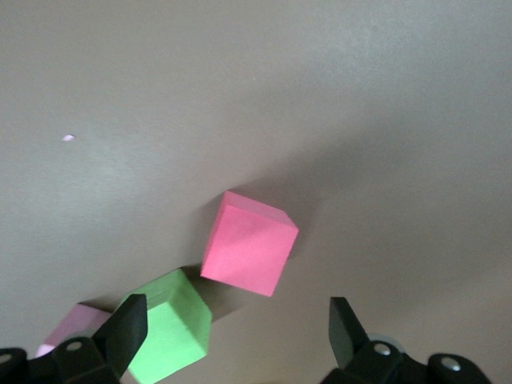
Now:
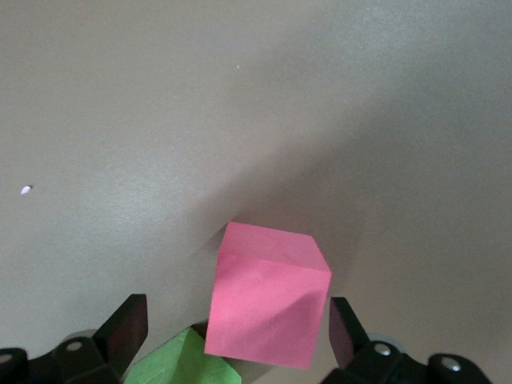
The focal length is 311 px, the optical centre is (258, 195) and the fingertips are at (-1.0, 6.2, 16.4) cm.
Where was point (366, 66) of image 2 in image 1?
[341, 98]
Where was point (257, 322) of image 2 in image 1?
[242, 256]
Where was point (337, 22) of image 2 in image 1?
[327, 64]
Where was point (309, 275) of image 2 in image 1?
[283, 229]
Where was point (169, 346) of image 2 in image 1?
[161, 279]
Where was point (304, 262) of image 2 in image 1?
[281, 221]
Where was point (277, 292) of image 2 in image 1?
[259, 238]
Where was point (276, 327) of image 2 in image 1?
[255, 262]
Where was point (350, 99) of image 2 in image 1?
[327, 118]
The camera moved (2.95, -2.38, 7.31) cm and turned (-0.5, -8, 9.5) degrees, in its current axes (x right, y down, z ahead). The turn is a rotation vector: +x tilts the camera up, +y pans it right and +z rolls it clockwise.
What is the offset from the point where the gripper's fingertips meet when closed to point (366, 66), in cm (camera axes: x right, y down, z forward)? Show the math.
In image 1: (341, 98)
Lens distortion: small
With the camera's turn undone = (341, 98) rotated by (0.5, 8, -9.5) degrees = (371, 74)
Parallax in y = 74 - 66 = 8 px, too small to triangulate
Depth by eye ≈ 19.6 cm
Right of the camera = (x - centre x) × depth / focal length = (366 - 258) × 19.6 / 311 = 6.8 cm
Down from the camera = (y - centre y) × depth / focal length = (66 - 195) × 19.6 / 311 = -8.1 cm
Offset = (right, down, depth) - fingertips = (6.8, -8.1, 19.6) - (-1.0, 6.2, 16.4) = (7.8, -14.3, 3.2) cm
Is that point where the fingertips would close? no
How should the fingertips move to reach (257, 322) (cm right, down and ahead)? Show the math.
In image 1: (242, 256)
Lens distortion: small
With the camera's turn undone = (242, 256) rotated by (0.5, 8, -9.5) degrees = (295, 252)
Parallax in y = 252 - 322 = -70 px
Pixels from centre = 252 - 195 = 57 px
Depth = (focal length × move down - pixels from centre × move ahead) / parallax = (311 × (-2.38) - 57 × 7.31) / (-70) = (-740.18 - 416.67) / (-70) = -1156.85 / (-70) = 16.5 cm
Right of the camera = (x - centre x) × depth / focal length = (257 - 258) × 16.5 / 311 = -0.1 cm
Down from the camera = (y - centre y) × depth / focal length = (322 - 195) × 16.5 / 311 = 6.7 cm
Offset = (right, down, depth) - fingertips = (-0.1, 6.7, 16.5) - (-1.0, 6.2, 16.4) = (0.9, 0.5, 0.1) cm
Is that point where the fingertips would close? yes
